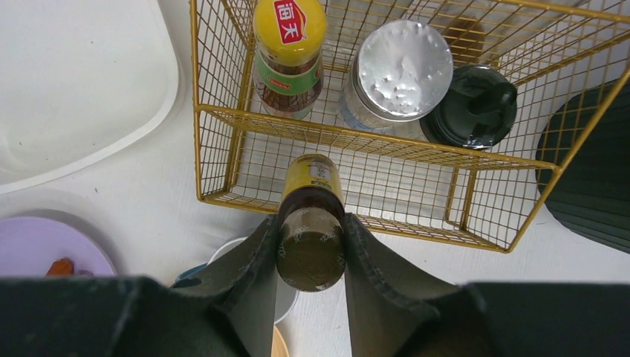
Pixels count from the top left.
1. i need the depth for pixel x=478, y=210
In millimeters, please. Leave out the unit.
376
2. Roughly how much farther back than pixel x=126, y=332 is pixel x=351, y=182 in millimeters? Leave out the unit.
338
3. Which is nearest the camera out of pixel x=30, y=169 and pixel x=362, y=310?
pixel x=362, y=310
